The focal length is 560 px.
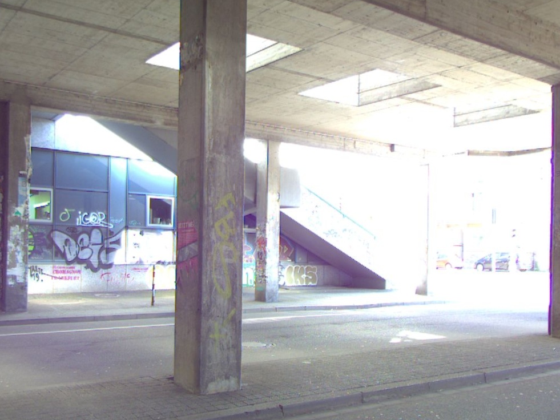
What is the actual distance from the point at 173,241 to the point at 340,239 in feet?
50.4

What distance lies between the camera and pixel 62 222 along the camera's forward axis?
15.9 metres

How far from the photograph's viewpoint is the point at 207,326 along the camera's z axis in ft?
16.9

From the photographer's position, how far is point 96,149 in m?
16.6

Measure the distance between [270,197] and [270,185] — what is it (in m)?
0.34

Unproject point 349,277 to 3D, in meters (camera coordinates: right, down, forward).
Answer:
(2.70, 2.62, 23.07)

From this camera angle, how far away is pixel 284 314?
12812 millimetres

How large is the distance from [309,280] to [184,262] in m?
16.9

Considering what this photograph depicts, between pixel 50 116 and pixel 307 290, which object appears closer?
pixel 50 116

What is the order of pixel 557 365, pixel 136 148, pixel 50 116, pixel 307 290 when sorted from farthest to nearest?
pixel 307 290
pixel 136 148
pixel 50 116
pixel 557 365

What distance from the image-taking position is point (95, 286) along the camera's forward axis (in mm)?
16449

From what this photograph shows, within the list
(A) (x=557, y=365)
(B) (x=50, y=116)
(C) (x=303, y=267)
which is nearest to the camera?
(A) (x=557, y=365)

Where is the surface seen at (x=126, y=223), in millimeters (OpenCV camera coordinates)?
(-4830, 411, 17160)

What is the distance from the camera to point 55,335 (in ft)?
28.7

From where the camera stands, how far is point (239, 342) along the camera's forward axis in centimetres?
865

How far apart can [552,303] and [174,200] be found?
7.21 m

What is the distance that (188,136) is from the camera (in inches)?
209

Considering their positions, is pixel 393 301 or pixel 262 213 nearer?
pixel 262 213

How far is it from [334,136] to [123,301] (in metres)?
8.24

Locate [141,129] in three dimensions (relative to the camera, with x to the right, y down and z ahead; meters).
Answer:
(-3.70, -2.06, 14.77)

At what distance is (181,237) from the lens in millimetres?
5376

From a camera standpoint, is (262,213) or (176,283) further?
(262,213)

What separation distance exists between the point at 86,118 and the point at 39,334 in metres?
9.19
